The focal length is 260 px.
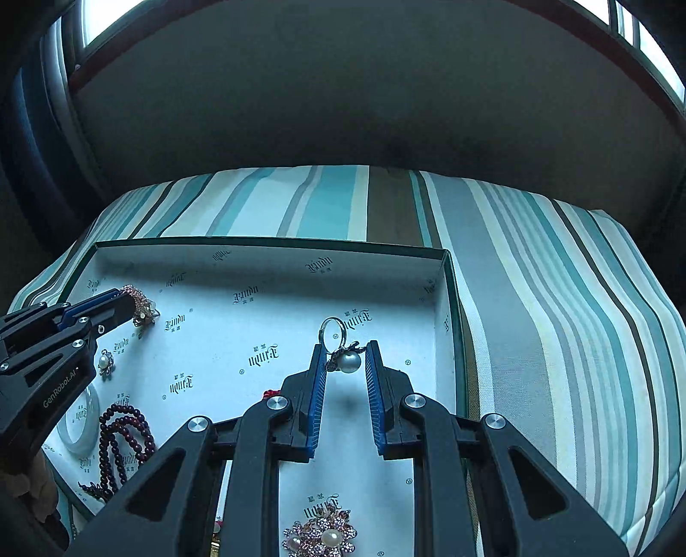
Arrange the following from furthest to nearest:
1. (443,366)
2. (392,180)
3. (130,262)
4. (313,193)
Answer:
(392,180), (313,193), (130,262), (443,366)

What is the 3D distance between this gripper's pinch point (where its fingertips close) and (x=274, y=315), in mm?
59

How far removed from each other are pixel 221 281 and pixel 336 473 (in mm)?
149

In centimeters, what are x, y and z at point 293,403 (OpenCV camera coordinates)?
(-1.8, 3.9, 8.1)

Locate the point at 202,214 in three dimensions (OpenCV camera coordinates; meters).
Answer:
(-0.154, -0.078, 0.243)

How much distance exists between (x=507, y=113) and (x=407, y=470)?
0.477m

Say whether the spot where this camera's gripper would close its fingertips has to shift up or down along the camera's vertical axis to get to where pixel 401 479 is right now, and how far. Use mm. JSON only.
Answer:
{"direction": "down", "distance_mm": 58}

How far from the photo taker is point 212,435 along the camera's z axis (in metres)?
0.063

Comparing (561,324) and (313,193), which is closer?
(561,324)

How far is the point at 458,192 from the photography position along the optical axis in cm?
27.3

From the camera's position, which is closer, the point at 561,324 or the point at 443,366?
the point at 443,366

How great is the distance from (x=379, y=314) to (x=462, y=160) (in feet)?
1.152

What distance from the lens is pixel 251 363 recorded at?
14.3cm

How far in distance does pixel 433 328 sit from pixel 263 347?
103 millimetres

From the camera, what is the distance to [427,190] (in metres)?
0.275

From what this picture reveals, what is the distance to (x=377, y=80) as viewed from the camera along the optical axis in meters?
0.300

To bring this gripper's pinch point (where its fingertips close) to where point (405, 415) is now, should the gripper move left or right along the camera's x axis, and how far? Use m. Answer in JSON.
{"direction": "right", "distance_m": 0.018}

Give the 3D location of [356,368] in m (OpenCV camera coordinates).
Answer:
(0.005, 0.038, 0.118)

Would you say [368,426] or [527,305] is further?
[527,305]

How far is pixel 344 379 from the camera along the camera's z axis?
0.136 meters

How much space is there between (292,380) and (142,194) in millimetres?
450

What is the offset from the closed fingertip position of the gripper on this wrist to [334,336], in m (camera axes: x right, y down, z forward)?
(-0.007, -0.008, 0.019)

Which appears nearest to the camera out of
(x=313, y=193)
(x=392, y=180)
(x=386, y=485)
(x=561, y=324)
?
(x=386, y=485)

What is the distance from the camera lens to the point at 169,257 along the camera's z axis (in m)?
0.177

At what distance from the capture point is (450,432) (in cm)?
6.3

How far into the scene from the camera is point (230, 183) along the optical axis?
0.935 ft

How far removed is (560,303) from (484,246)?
0.091 meters
